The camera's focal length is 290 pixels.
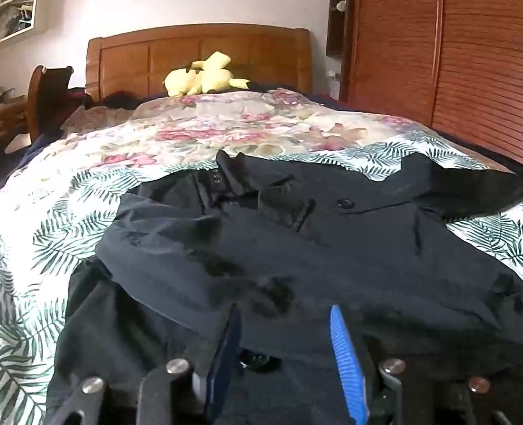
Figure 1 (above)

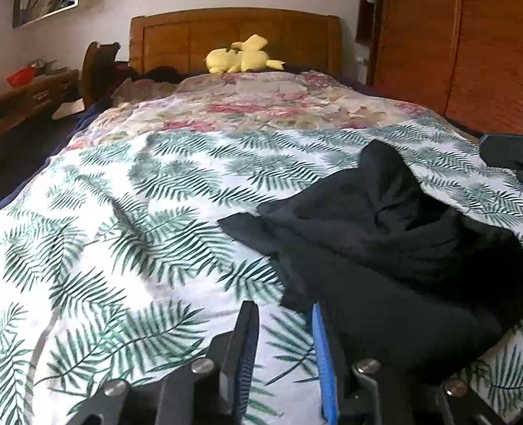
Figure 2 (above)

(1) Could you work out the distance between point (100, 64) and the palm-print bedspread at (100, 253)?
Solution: ~1.301 m
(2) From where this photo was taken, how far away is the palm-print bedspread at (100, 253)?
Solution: ~0.323 m
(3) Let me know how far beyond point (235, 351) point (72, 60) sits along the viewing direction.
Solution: ~1.515 m
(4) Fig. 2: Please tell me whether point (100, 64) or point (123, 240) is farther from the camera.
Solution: point (100, 64)
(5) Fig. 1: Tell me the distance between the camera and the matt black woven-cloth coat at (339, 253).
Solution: ~0.312 m
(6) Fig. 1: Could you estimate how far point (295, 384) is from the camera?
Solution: ~0.163 m
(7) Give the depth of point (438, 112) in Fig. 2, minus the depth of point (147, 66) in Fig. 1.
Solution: -0.400 m
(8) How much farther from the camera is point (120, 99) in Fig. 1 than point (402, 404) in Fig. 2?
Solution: 1.379 m
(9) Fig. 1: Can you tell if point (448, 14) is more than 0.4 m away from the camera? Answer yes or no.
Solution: yes
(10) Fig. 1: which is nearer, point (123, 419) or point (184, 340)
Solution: point (123, 419)
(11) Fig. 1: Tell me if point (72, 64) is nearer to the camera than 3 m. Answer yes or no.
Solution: yes
